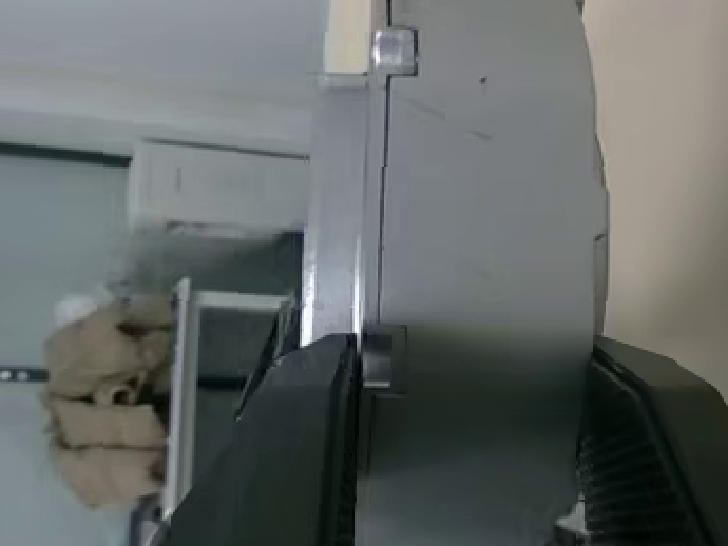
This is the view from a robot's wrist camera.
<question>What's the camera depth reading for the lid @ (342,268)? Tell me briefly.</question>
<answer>Maybe 9.7cm.</answer>
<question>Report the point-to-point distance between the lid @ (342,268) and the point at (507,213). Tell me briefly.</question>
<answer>Best guess: 2.0cm.</answer>
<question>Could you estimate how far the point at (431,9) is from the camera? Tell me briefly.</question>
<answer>It's 10.5cm away.</answer>
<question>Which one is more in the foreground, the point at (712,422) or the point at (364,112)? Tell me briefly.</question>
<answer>The point at (712,422) is in front.</answer>
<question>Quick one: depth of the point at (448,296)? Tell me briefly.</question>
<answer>Approximately 8.9cm.</answer>
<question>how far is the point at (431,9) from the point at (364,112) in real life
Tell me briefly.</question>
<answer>Around 1.7cm, point to point.</answer>
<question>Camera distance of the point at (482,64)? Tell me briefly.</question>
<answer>Its depth is about 9.8cm.</answer>
